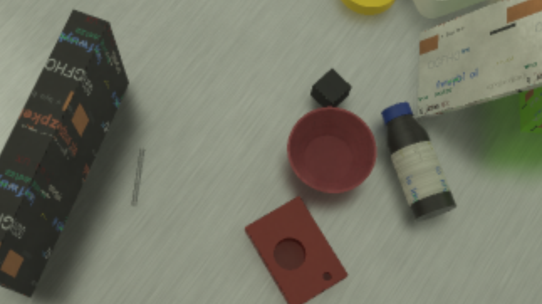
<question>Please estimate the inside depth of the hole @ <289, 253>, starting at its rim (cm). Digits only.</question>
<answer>1.6</answer>
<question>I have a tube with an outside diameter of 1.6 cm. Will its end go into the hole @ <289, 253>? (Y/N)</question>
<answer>Y</answer>
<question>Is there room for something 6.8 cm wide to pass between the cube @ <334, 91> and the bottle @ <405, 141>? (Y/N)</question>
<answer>N</answer>
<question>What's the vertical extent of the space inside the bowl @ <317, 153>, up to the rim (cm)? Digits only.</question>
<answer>3.2</answer>
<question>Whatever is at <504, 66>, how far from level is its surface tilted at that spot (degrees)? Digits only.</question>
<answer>55</answer>
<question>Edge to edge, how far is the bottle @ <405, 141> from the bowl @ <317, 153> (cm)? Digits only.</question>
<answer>1.7</answer>
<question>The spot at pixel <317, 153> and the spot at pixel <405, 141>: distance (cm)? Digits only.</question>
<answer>9.0</answer>
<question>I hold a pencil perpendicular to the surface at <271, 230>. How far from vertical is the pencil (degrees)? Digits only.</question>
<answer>1</answer>
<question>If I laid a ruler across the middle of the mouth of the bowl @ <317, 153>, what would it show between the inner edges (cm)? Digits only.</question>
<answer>8.3</answer>
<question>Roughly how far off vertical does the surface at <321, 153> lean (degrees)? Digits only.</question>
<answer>90</answer>
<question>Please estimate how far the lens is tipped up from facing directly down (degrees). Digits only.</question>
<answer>17</answer>
